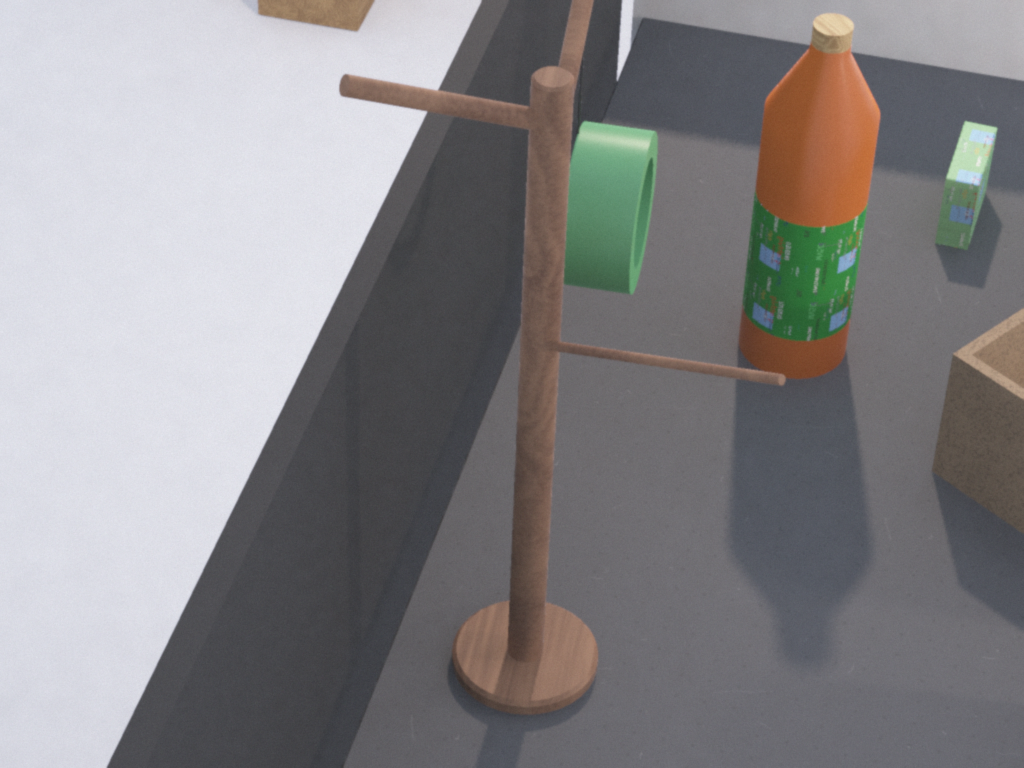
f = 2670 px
> the box broader than 0.02 meters
Answer yes or no.
Yes.
> Which one is less deep in the scene, the bottle or the roll of tape?
The roll of tape.
> How long does the box measure from end to end (m)? A rough figure will do.
Roughly 0.1 meters.
> Depth estimate for the box, please. Measure in m. A rough figure will do.
Roughly 2.2 meters.
